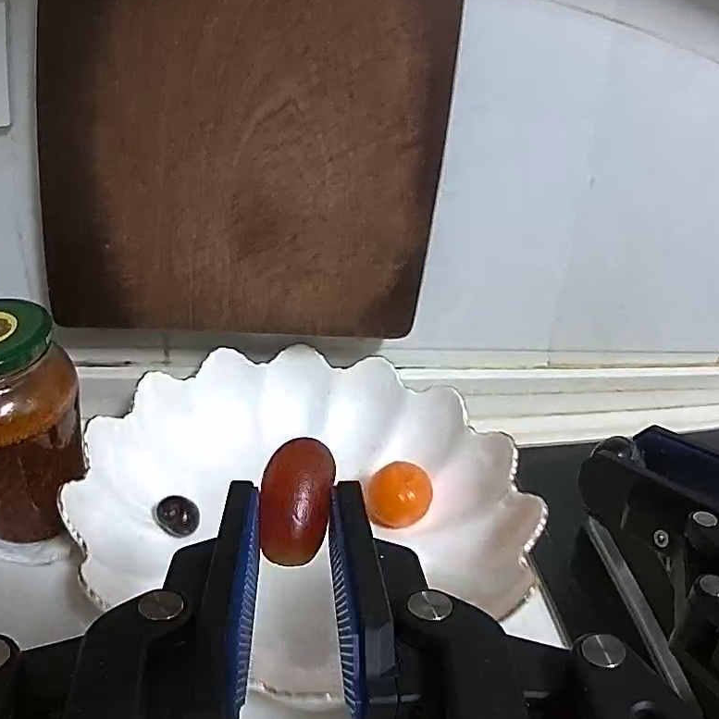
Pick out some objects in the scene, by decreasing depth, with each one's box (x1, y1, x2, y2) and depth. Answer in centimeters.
- white scalloped bowl: [60, 345, 546, 708]; 40.6 cm
- orange cherry tomato: [364, 461, 433, 529]; 36.2 cm
- dark blueberry: [154, 495, 200, 538]; 34.3 cm

